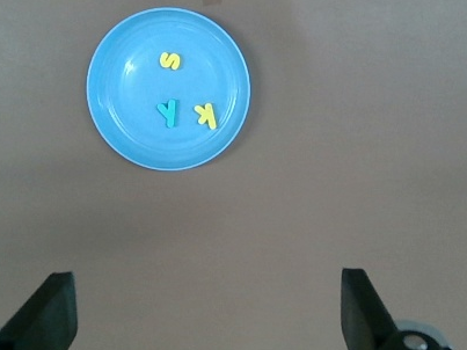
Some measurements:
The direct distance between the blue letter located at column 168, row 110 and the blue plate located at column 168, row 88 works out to 3 centimeters.
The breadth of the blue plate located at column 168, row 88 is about 20 centimeters.
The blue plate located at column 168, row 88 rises 2 centimeters from the table.
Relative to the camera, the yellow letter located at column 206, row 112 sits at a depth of 56 centimeters.
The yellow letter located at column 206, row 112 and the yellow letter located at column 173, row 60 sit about 8 centimeters from each other.
